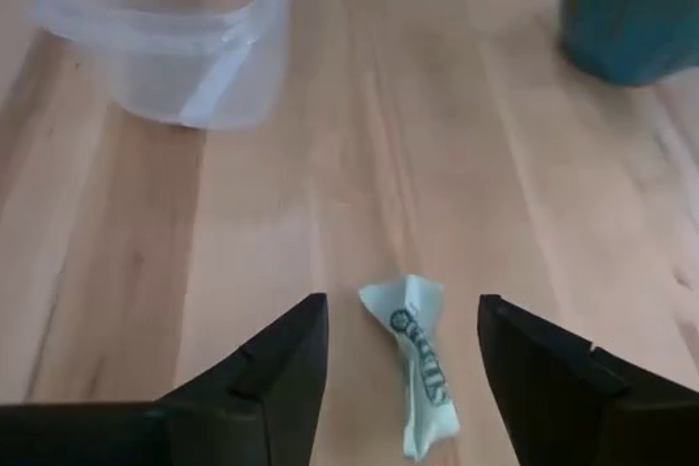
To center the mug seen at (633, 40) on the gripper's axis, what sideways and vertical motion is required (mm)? right 107, up 72
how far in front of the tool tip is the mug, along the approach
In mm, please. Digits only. 111
